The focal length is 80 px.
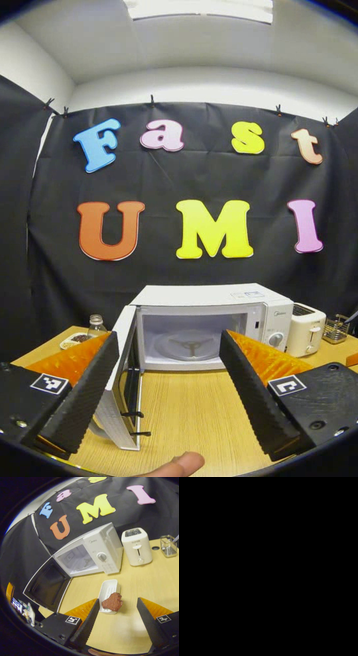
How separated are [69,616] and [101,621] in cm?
23.2

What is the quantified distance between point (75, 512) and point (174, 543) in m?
0.936

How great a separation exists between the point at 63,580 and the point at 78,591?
0.171 m

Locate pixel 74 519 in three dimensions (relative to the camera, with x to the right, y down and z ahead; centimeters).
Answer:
(-21.2, -57.4, 74.5)

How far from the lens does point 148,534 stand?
21.45 inches

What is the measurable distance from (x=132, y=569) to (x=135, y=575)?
0.176 ft

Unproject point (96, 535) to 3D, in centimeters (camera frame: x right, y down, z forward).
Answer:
(2.1, -14.0, 29.7)

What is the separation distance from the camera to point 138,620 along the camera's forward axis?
15.7 cm

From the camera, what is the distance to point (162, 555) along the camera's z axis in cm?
31.0

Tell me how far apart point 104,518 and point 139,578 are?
0.685m

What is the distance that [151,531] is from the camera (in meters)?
0.512

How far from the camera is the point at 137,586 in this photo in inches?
10.57

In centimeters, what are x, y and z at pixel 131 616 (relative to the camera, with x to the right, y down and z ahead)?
(11.8, 18.9, 18.6)

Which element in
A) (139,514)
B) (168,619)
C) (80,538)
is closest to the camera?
(168,619)

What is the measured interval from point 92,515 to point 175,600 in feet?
3.030

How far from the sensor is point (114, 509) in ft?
1.747

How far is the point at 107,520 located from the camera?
642 millimetres

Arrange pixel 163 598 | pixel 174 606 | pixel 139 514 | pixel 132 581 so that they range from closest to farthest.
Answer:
pixel 174 606, pixel 163 598, pixel 132 581, pixel 139 514

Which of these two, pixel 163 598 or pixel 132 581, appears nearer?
pixel 163 598

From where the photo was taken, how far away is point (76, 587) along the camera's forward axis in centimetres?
50.5

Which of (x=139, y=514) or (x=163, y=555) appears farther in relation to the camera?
(x=139, y=514)

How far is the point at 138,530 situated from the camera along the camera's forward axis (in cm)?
36.9

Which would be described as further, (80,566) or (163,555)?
(80,566)
